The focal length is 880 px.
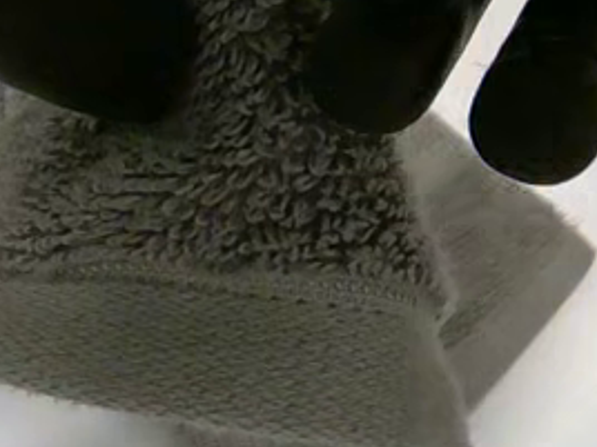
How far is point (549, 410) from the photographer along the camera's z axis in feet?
1.008

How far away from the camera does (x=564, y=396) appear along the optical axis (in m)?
0.313

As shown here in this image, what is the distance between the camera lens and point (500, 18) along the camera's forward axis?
1.594 ft

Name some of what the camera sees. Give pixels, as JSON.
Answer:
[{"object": "towel", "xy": [226, 285]}]

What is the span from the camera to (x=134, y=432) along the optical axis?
0.243 metres
